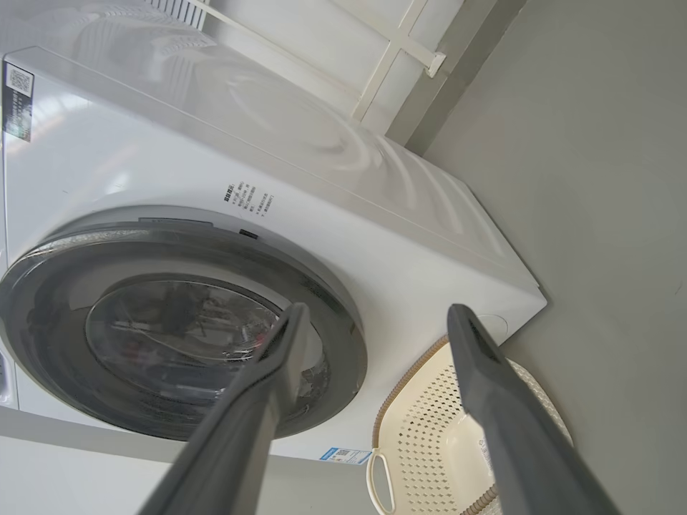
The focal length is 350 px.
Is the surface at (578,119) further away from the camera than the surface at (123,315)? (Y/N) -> Y.
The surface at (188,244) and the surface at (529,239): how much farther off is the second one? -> About 10.0 in.
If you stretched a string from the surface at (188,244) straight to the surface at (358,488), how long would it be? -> About 33.2 in.
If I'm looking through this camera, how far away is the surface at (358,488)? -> About 35.5 in.
